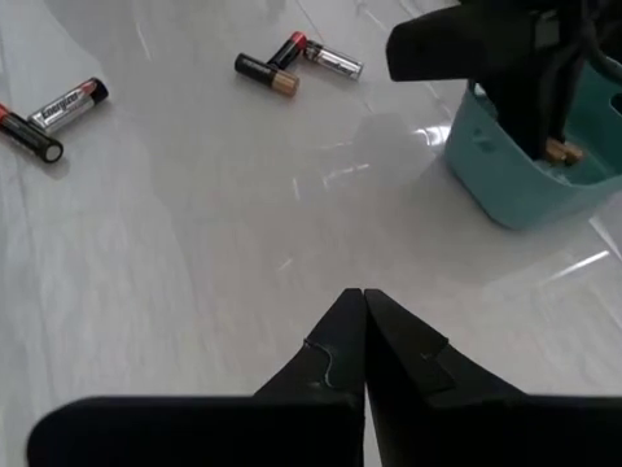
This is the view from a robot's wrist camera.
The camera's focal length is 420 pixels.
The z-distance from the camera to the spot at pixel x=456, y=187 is 29.2 cm.
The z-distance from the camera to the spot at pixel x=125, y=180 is 24.7 cm.
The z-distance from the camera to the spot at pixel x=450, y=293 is 24.3 cm.
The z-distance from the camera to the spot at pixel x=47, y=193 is 23.4 cm.
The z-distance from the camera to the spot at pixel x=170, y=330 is 20.4 cm.
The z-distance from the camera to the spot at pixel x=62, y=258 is 21.5 cm.
